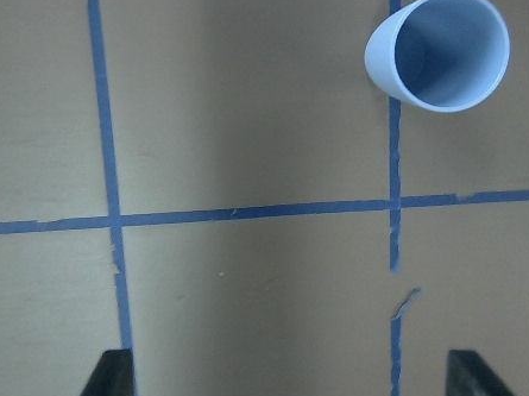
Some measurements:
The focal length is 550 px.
Please report the left/right offset of the cup at pixel (436,54) from the gripper.
[a] 14.4 cm right
[b] 14.4 cm left
a

What distance separates the cup at pixel (436,54) from the camera?
[a] 26.7 cm
[b] 76.8 cm
[c] 45.3 cm
c

